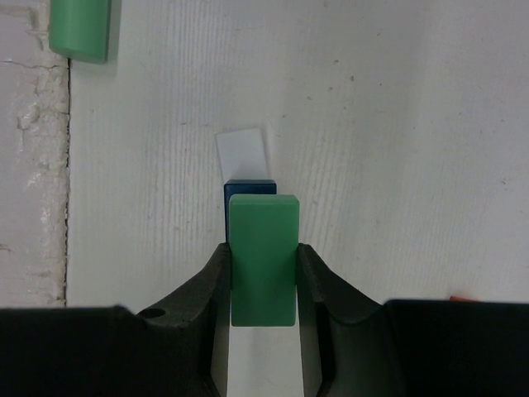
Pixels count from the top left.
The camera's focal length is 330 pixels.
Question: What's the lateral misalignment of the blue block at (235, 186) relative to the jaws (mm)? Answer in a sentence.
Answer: In the left-right direction, the blue block at (235, 186) is displaced from the claw by 19 mm left.

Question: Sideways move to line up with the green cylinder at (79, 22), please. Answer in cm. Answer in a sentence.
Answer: The left/right gap between the gripper fingers and the green cylinder at (79, 22) measures 10.7 cm left.

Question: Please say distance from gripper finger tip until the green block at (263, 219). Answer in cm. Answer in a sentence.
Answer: Measured at the fingertips, my distance to the green block at (263, 219) is 2.1 cm.

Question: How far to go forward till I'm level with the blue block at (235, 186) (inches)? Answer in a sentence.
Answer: Counting only the direction the gripper points, the blue block at (235, 186) is ahead of the jaw tips by 1.8 in.

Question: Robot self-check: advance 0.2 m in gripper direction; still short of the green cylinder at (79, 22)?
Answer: No

